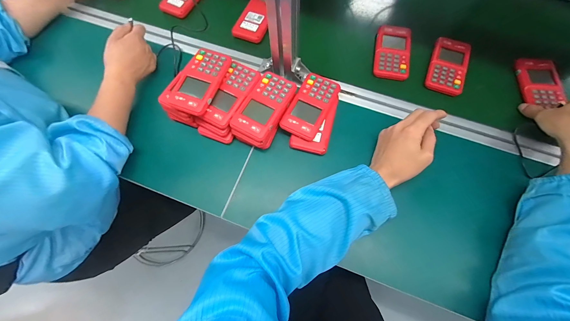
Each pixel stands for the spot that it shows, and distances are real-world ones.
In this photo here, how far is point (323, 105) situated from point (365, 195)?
179mm

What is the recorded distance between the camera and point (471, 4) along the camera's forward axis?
693 millimetres

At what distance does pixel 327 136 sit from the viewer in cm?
45.1

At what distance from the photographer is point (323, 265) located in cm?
36.7

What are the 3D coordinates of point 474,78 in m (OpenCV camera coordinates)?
(0.413, -0.178, 0.538)

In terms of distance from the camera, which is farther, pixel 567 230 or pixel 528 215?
pixel 528 215

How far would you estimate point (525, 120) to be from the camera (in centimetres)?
45.7

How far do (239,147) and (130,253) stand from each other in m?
0.40

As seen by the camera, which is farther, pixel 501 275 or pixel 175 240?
pixel 175 240

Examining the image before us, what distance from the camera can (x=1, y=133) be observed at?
29.6 centimetres

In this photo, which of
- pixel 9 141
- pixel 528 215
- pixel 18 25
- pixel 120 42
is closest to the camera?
pixel 9 141

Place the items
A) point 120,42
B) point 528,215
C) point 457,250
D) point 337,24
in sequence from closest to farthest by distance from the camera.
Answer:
point 528,215 → point 457,250 → point 120,42 → point 337,24

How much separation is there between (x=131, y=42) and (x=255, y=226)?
405mm

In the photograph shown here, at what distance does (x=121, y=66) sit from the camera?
43.9cm

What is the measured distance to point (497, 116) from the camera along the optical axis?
511 mm

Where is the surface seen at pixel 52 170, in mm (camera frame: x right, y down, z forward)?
(-308, 14, 328)

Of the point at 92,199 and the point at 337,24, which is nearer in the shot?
the point at 92,199

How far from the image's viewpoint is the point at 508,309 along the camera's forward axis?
1.067ft

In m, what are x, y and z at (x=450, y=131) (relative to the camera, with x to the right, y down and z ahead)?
(0.312, -0.054, 0.466)

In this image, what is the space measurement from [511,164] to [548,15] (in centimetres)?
50.3

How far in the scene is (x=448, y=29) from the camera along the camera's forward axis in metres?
0.78

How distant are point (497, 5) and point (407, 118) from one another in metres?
0.60

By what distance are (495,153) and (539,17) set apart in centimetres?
50.3
